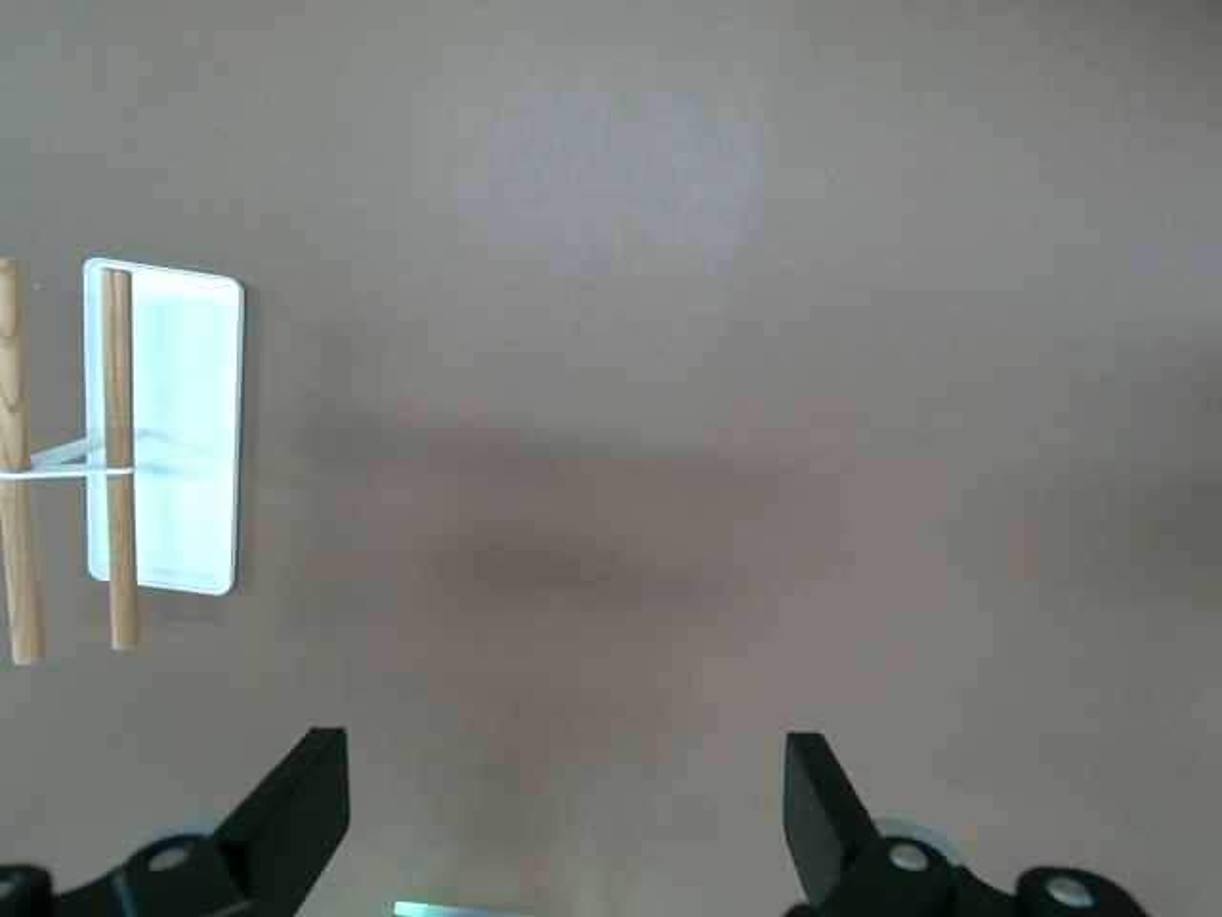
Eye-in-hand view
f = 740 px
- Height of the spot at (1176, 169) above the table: 0 cm
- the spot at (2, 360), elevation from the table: 14 cm
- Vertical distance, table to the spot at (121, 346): 10 cm
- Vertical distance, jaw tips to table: 40 cm
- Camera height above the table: 54 cm
